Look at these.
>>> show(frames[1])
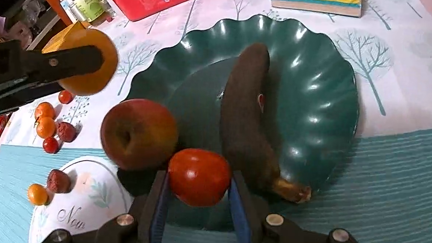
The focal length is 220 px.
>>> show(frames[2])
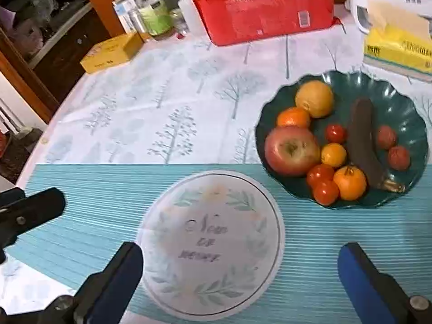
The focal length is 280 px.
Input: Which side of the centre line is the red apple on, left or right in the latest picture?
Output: right
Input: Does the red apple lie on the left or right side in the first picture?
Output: left
